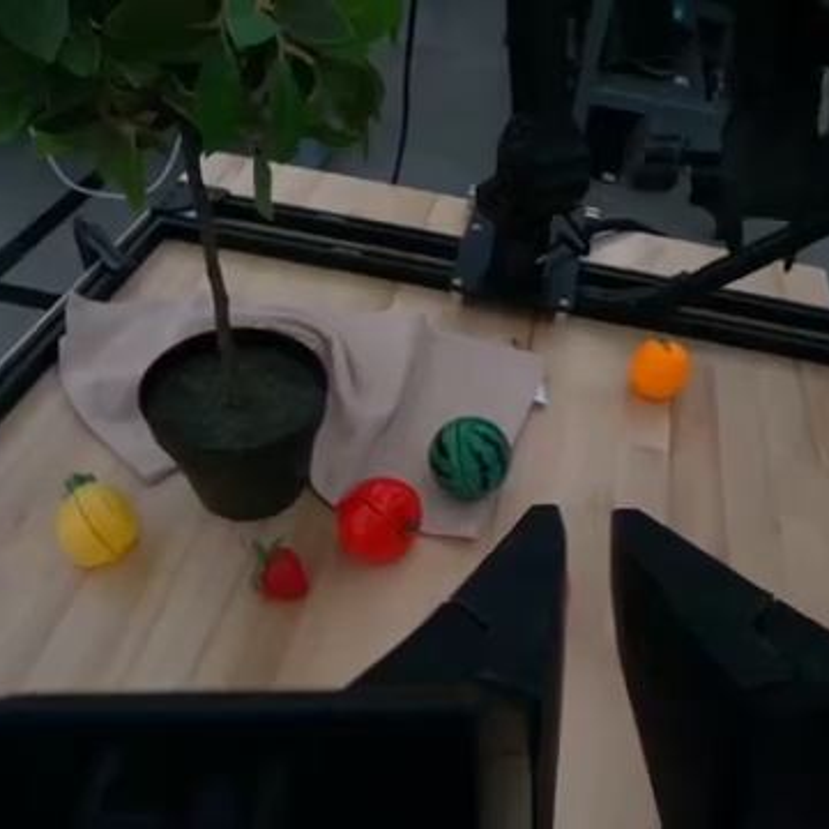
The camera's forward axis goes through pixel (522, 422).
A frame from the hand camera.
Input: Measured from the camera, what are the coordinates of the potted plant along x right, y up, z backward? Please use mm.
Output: (-102, 141, -311)
